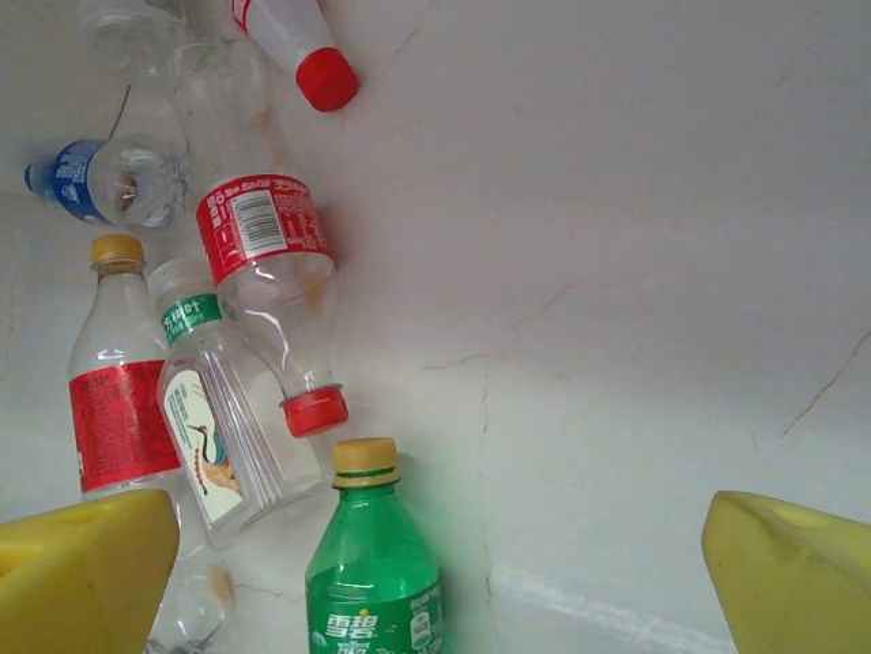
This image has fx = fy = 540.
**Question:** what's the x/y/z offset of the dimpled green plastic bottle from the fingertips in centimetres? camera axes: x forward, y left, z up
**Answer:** (12.7, 2.6, -7.5)

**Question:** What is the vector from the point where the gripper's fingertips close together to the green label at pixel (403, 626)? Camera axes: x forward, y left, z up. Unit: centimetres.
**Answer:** (12.7, 1.4, -9.0)

